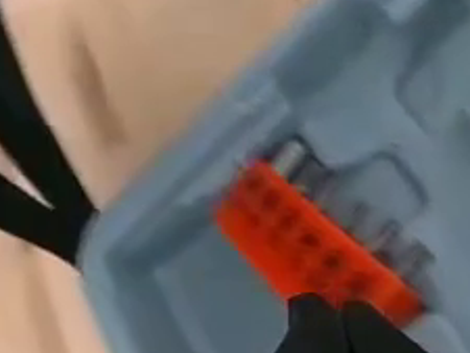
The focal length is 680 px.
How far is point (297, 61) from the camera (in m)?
0.141
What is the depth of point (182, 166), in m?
0.148
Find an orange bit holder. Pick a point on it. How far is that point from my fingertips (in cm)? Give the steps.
Where the fingertips would meet: at (346, 335), depth ≈ 10.9 cm
Orange bit holder: at (299, 249), depth ≈ 13.4 cm
Ahead = object depth − fingertip depth = 13.4 − 10.9 = 2.5 cm
Right of the fingertips ≈ -0.7 cm
Down from the fingertips ≈ -1.3 cm
Total distance = √(ahead² + right² + down²) = √(2.5² + (-0.7)² + (-1.3)²) = 2.9 cm
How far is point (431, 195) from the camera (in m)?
0.131
